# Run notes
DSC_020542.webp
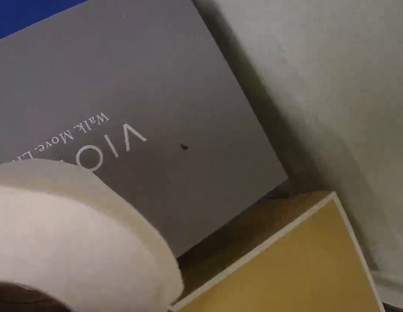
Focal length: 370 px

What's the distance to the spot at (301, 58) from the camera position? About 33.2 cm
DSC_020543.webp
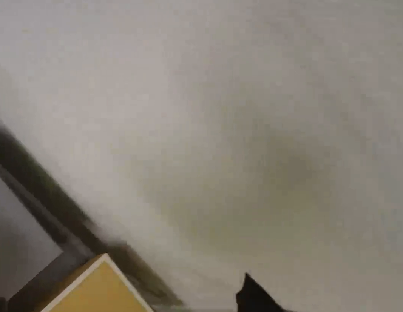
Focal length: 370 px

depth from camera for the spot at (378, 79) About 18.9 cm
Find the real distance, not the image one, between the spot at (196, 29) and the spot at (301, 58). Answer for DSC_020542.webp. About 10.6 cm
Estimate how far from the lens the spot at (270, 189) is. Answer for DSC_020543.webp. About 27.5 cm
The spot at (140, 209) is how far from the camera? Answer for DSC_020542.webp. About 23.3 cm
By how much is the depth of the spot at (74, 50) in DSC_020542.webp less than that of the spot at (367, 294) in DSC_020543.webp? 6.1 cm
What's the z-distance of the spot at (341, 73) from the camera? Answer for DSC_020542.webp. About 30.9 cm
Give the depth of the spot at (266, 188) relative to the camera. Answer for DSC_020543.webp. About 27.6 cm
